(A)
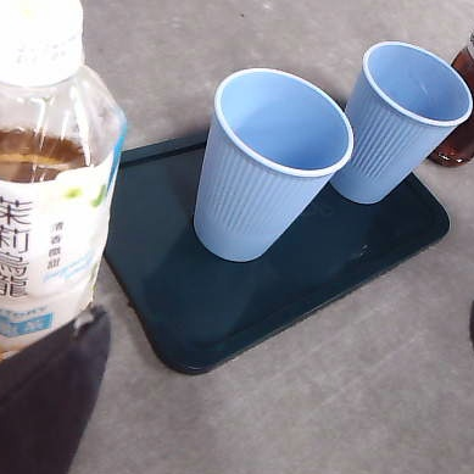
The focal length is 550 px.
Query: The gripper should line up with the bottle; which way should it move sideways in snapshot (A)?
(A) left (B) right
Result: (A)
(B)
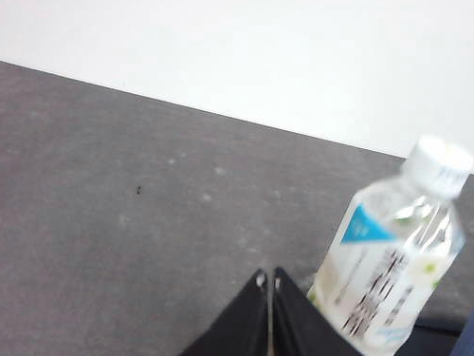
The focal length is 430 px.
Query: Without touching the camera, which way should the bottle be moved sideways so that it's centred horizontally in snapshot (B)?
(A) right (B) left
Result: (B)
